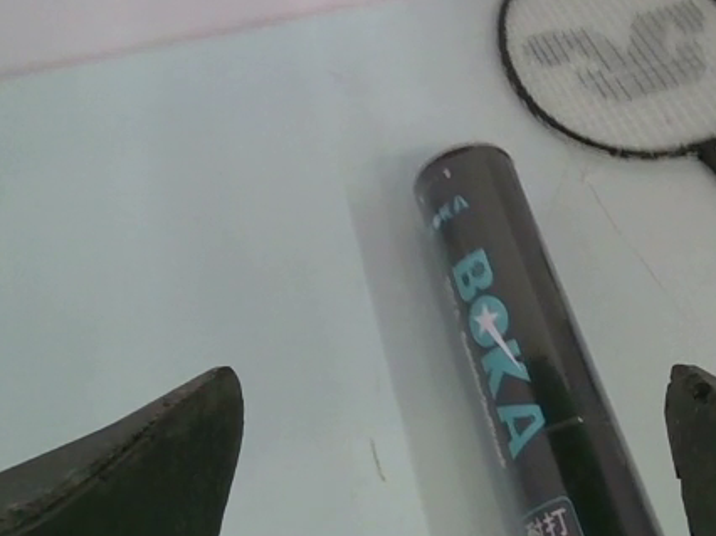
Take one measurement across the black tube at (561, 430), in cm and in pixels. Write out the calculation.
Real size: about 6.0 cm
Opposite edges: (498, 455), (609, 412)
Size in the image = sqrt((609 - 498)^2 + (455 - 412)^2) = 119 px
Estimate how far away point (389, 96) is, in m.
0.55
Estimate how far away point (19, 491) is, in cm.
8.6
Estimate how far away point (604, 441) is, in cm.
35.2
